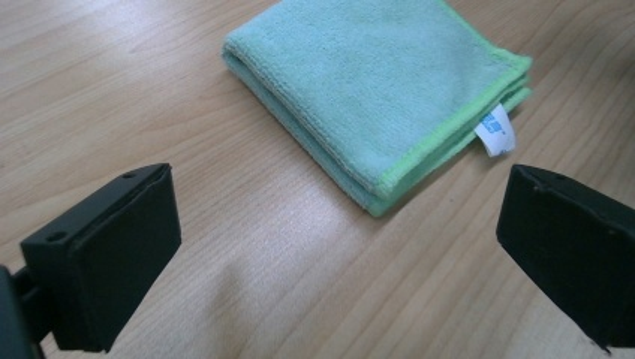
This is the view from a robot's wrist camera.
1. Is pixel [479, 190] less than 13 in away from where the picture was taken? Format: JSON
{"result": true}
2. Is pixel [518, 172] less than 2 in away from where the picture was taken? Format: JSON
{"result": false}
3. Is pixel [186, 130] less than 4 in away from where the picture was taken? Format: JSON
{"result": false}
